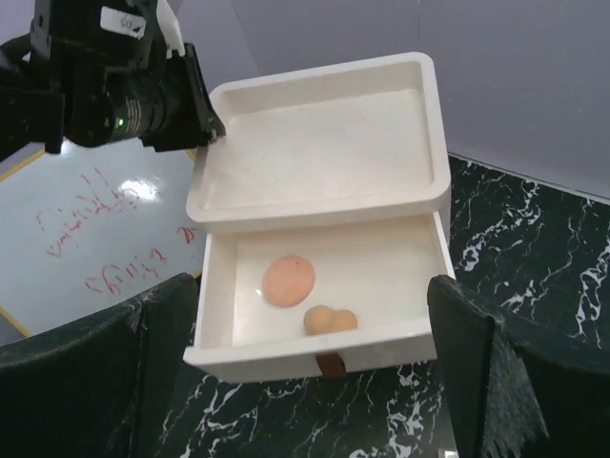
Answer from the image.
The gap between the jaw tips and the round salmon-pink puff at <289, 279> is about 307 mm.
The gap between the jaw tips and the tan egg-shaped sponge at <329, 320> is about 254 mm.
